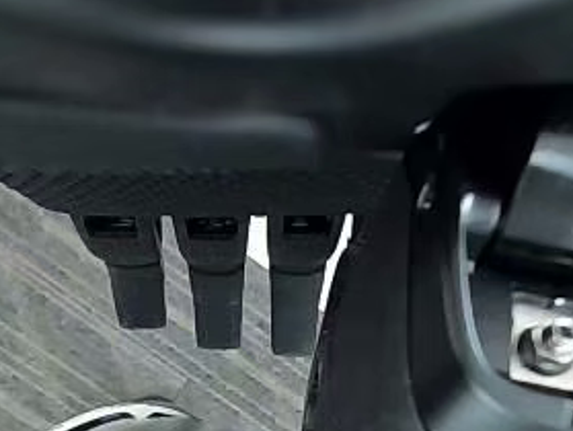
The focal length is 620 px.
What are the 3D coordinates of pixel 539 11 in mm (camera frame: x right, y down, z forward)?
(19, -15, 52)

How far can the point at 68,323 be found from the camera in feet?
1.96

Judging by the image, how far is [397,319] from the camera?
0.06 m

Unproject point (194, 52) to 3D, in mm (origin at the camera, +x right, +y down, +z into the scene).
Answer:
(-8, -13, 55)

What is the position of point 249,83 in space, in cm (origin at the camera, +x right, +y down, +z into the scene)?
(-0.3, -1.1, 5.8)

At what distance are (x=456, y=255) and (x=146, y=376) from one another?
0.59 meters

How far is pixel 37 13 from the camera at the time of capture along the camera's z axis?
5.2cm

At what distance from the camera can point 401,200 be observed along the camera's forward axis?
0.07 m

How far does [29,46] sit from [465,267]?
4.2 centimetres

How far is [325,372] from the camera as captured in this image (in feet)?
0.27

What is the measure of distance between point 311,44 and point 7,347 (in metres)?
0.60

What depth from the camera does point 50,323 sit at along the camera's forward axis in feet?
1.94

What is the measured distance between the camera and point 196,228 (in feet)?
0.41

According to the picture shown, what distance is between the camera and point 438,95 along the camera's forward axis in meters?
0.06

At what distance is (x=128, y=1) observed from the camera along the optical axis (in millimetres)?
52
